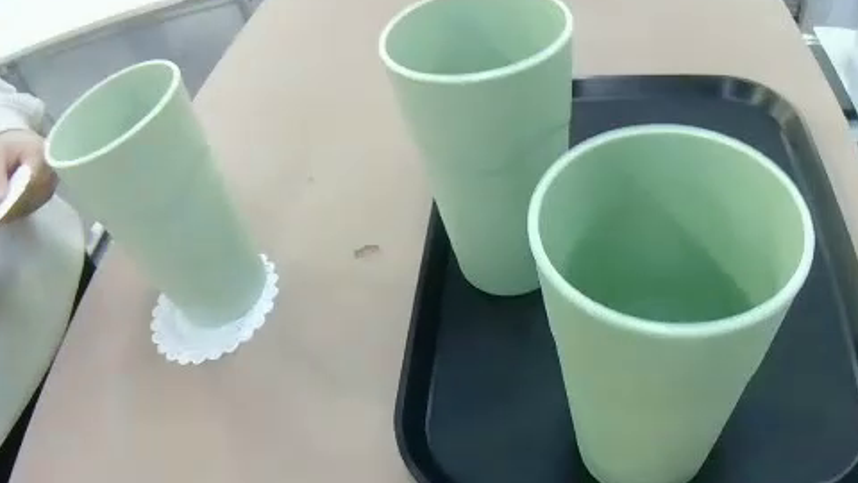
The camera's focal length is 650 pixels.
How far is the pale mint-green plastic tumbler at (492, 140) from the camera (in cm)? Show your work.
True size ≈ 7.0 cm
Edge pixels: (415, 140), (567, 140)
Size in the image = 567 − 415 = 152 px
Distance = focal length × true size / size in the image = 650 × 7.0 / 152 = 29.9 cm
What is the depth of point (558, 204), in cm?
21.0
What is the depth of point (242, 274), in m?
0.38
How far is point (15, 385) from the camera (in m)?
0.48
